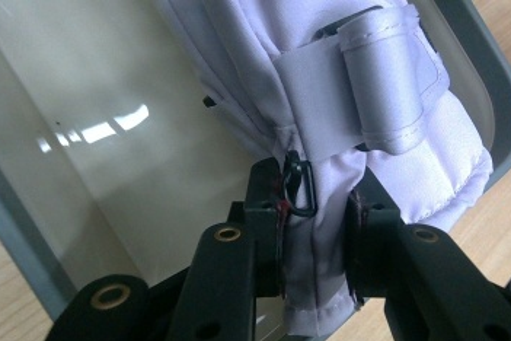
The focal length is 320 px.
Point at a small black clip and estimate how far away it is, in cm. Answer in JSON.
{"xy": [297, 169], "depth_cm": 8.2}
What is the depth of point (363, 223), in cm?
7.6
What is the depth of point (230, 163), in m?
0.181
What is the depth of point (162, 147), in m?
0.171
